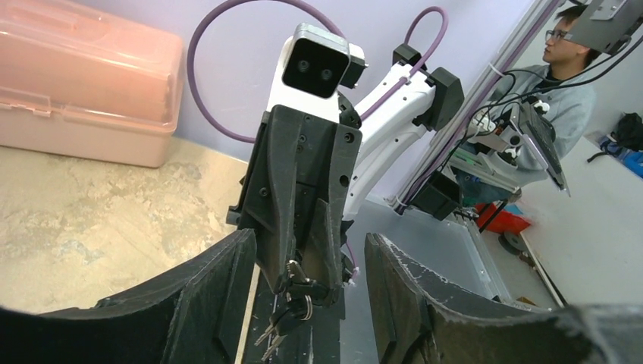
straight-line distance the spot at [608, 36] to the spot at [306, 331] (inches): 29.1
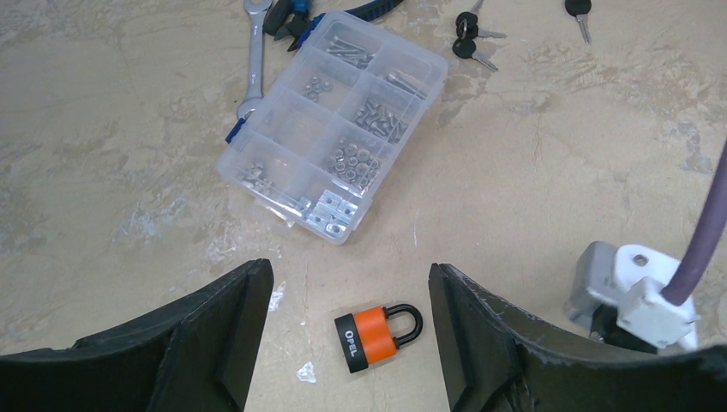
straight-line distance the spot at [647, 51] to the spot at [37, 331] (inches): 26.1
